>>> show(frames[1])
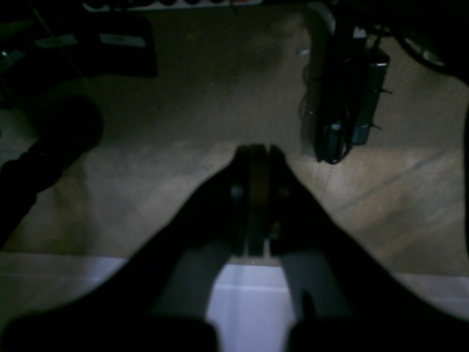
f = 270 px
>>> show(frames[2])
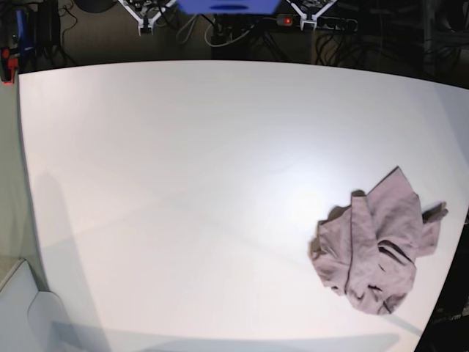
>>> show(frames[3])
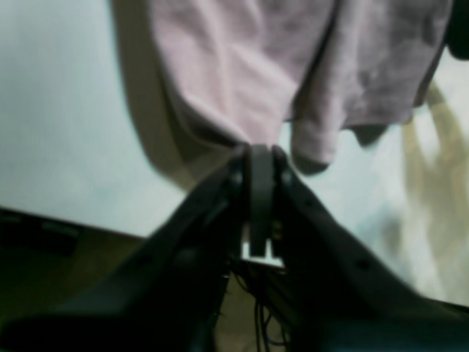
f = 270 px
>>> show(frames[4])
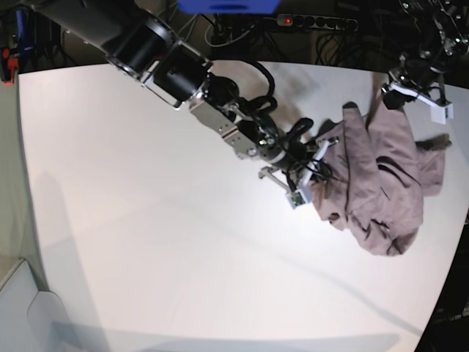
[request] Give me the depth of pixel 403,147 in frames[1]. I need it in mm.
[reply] ~691 millimeters
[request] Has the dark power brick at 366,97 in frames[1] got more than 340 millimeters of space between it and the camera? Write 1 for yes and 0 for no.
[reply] 1
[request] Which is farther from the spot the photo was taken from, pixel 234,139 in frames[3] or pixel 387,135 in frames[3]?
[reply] pixel 387,135 in frames[3]
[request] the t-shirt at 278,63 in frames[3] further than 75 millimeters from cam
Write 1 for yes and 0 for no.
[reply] 1
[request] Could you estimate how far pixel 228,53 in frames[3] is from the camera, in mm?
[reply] ~159 millimeters
